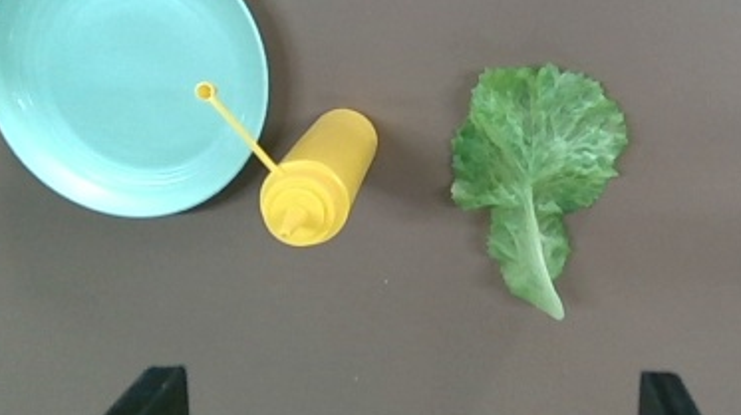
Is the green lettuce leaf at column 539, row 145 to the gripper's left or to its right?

right

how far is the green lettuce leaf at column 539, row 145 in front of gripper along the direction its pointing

approx. 0.357 m

